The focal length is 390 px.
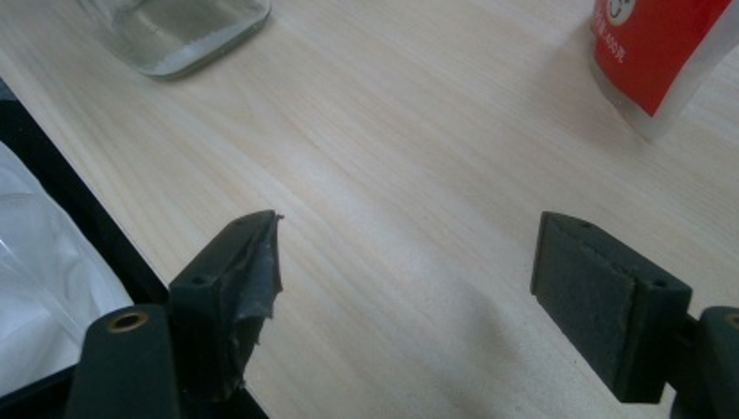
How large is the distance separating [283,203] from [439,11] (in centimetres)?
13.0

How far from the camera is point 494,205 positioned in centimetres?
14.5

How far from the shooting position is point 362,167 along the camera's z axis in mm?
152

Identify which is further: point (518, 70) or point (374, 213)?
point (518, 70)

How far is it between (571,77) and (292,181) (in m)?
0.133

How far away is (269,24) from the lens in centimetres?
19.2

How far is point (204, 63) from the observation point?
0.180m

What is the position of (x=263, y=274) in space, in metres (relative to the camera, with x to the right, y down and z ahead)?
(-0.022, 0.014, 0.083)

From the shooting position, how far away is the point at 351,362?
0.391ft

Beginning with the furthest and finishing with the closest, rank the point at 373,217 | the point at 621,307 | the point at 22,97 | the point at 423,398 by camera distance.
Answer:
1. the point at 22,97
2. the point at 373,217
3. the point at 423,398
4. the point at 621,307

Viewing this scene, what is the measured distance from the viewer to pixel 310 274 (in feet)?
0.434

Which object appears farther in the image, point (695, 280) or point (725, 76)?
point (725, 76)

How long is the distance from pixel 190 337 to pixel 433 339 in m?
0.080

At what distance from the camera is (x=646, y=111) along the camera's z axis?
0.150 m

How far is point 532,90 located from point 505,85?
1.2 cm

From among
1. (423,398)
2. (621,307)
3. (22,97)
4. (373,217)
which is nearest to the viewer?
(621,307)

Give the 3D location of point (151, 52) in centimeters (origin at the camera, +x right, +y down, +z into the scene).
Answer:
(-10.3, -7.4, 18.1)

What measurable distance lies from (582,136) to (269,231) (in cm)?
13.6

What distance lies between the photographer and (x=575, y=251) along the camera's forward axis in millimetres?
80

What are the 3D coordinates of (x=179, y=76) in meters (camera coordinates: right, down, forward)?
(-0.086, -0.060, 0.175)

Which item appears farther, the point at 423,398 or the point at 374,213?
the point at 374,213

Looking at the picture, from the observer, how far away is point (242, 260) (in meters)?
0.072
